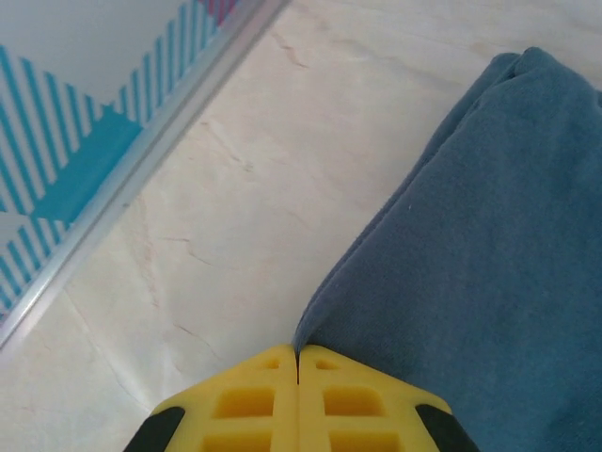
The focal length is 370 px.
[request] Please report the distance between the lens and the t-shirt near [489, 255]. A rough figure will do. Write numbers in words.
[reply] thirteen centimetres
[request] Please report the distance between the lens and pixel [393, 149]. A rough figure will do. Write numbers in words.
[reply] sixteen centimetres
[request] Please report the distance between the lens and the aluminium frame rail near [142, 160]. A rough figure will do. Write numbers in words.
[reply] twenty-three centimetres
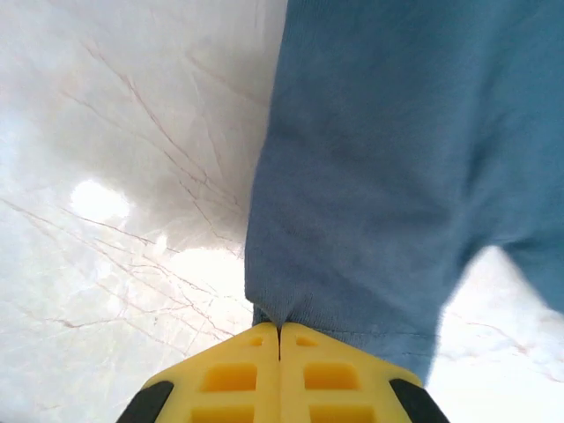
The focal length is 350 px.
[request] Please report the distance between the lens and pixel [247, 22]. A rough figure will do. Write numbers in words.
[reply] ten centimetres
[request] Please report the distance between the lens and pixel [453, 118]. A rough figure will do. Write numbers in words.
[reply] eleven centimetres
[request] Please report the distance between the lens and the t-shirt near [397, 176]. A rough figure will do. Write numbers in words.
[reply] twelve centimetres
